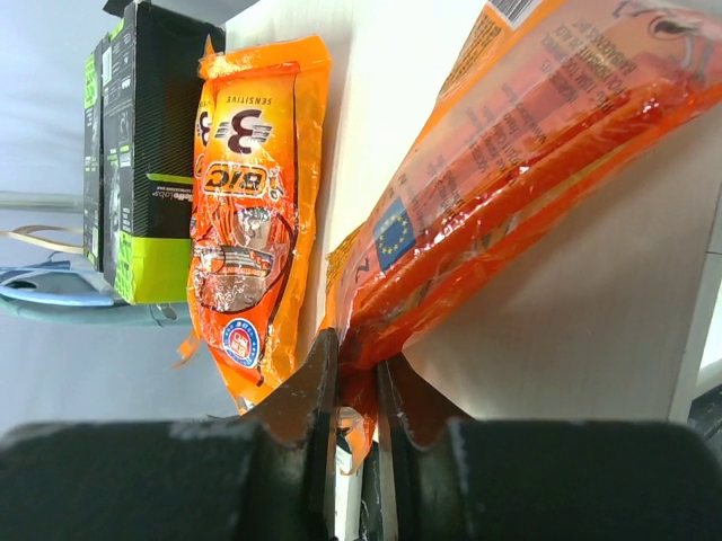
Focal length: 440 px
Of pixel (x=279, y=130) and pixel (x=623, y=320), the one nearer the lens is pixel (x=623, y=320).
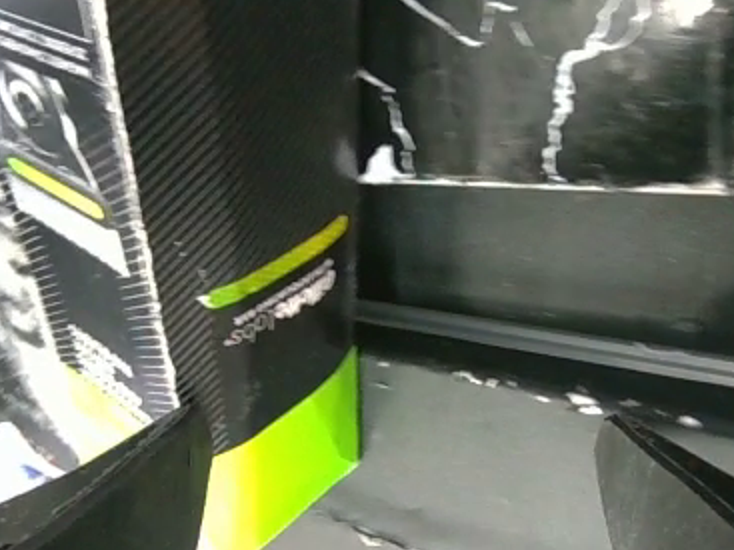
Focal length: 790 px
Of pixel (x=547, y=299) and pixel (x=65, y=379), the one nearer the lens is pixel (x=547, y=299).
